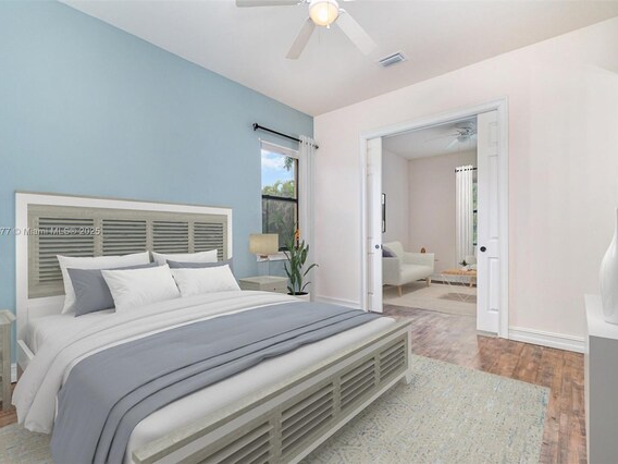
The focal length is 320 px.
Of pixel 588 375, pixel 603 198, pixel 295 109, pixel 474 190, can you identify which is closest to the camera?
pixel 588 375

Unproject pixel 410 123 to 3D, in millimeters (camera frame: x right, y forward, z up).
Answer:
(1298, 4141, 1382)

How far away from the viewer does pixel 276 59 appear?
3522 millimetres

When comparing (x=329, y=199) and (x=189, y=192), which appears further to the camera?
(x=329, y=199)

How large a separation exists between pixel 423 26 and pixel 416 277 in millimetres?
4293

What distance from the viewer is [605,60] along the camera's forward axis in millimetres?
2903

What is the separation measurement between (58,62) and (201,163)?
1.46 m

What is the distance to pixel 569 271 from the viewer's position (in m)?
3.07

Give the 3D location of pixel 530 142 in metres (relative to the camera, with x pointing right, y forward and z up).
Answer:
(2.23, 3.27, 0.90)

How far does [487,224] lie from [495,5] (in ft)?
6.63

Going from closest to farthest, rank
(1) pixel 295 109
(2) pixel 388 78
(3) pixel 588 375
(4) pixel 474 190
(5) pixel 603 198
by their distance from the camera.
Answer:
(3) pixel 588 375, (5) pixel 603 198, (2) pixel 388 78, (1) pixel 295 109, (4) pixel 474 190

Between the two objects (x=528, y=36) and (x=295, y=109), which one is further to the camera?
(x=295, y=109)

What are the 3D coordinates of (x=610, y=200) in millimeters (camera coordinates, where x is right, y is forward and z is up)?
(2669, 2868, 274)

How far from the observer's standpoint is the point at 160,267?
2705mm

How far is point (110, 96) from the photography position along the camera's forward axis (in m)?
2.97

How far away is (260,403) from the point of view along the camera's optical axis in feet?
4.22

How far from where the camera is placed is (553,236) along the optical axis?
315 cm

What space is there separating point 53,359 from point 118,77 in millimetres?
2526

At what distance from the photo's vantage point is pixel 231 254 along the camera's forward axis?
3992mm

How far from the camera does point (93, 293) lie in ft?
7.75

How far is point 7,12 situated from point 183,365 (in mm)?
2987

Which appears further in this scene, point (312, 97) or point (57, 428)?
point (312, 97)

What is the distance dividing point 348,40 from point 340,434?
3.30m
